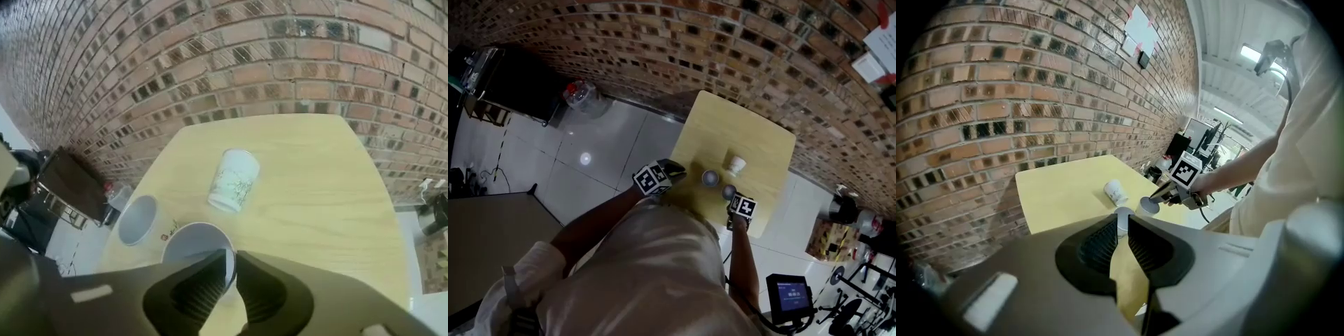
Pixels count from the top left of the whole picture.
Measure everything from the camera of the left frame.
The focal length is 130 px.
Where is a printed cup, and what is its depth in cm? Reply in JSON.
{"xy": [234, 180], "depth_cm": 18.8}
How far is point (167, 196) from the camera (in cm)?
28.5
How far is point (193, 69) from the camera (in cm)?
31.9
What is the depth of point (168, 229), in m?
0.17
